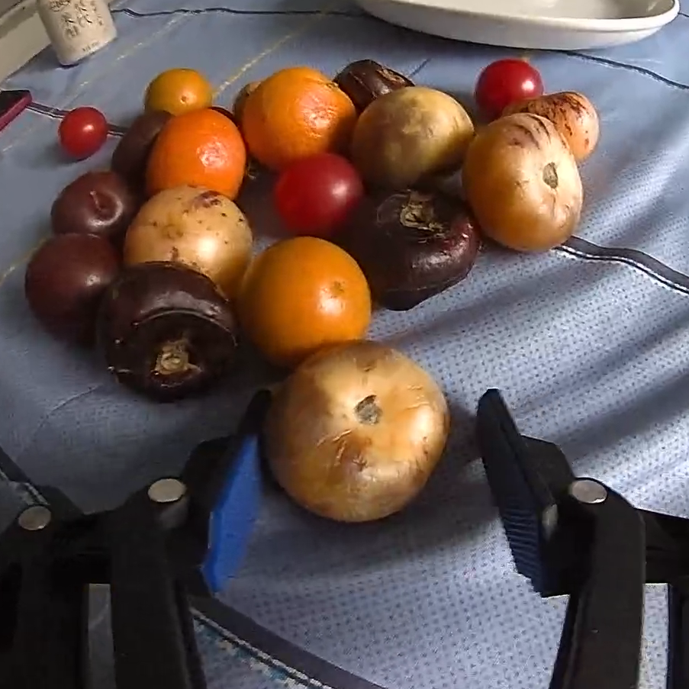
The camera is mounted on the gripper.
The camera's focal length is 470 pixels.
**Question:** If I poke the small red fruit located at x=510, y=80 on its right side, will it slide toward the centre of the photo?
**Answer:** yes

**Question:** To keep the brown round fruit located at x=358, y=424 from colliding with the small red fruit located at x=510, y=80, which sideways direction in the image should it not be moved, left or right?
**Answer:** right

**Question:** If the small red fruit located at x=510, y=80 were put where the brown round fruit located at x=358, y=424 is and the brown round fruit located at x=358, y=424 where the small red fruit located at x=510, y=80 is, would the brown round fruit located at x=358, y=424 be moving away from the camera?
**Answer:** yes

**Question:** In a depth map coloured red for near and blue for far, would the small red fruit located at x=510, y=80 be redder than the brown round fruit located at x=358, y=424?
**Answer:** no

